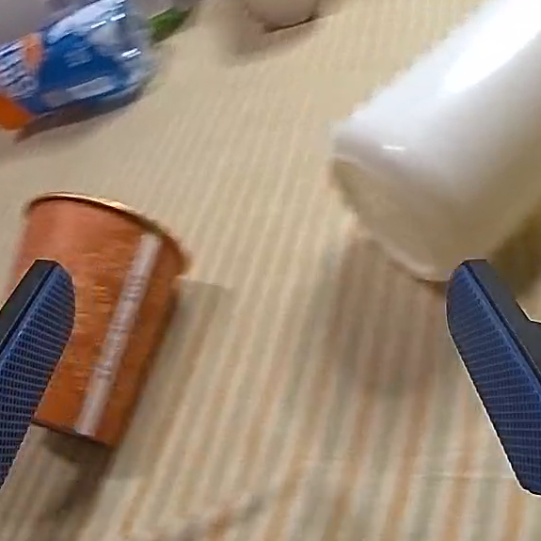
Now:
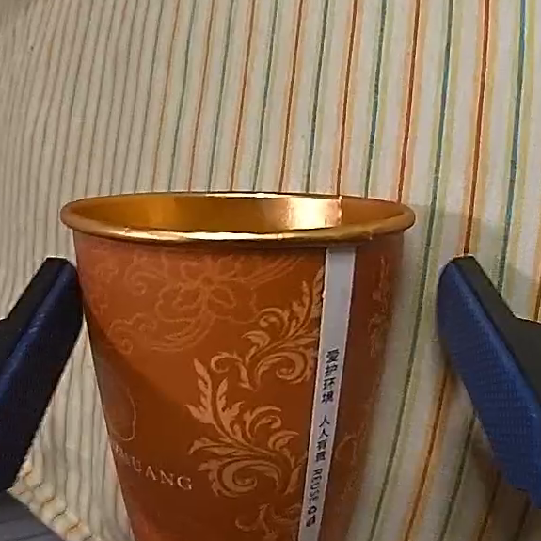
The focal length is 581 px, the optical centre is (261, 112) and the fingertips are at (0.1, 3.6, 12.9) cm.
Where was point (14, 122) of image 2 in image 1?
out of view
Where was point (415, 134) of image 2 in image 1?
[199, 250]
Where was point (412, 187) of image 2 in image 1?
[193, 272]
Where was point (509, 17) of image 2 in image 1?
[258, 203]
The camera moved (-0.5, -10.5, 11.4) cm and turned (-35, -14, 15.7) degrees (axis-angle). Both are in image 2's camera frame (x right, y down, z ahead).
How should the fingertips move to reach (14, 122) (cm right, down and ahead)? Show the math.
In image 1: out of view, so can't triangulate
Estimated depth: about 27.5 cm
Right of the camera: about -12.5 cm
Down from the camera: about 0.5 cm
From the fingertips = (right, down, depth) - fingertips = (-12.5, 0.5, 27.5) - (0.1, 3.6, 12.9) = (-12.6, -3.1, 14.6) cm
Between the fingers? no
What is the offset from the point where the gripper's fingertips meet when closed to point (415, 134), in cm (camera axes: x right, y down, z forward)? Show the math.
In image 1: (199, 250)
Lens distortion: small
Corrected for the turn = (199, 250) rotated by (35, 14, -15.7) degrees = (335, -124)
Parallax in y = -124 - 134 = -258 px
Pixels from centre = -124 - 112 = -236 px
Depth = (focal length * move down - pixels from centre * move ahead) / parallax = (581 * (-10.5) - (-236) * 11.4) / (-258) = (-6100.5 - (-2690.4)) / (-258) = -3410.1 / (-258) = 13.2 cm
Right of the camera = (x - centre x) * depth / focal length = (415 - 261) * 13.2 / 581 = 3.5 cm
Down from the camera = (y - centre y) * depth / focal length = (134 - 112) * 13.2 / 581 = 0.5 cm
From the fingertips = (right, down, depth) - fingertips = (3.5, 0.5, 13.2) - (0.1, 3.6, 12.9) = (3.4, -3.1, 0.3) cm
Between the fingers? no
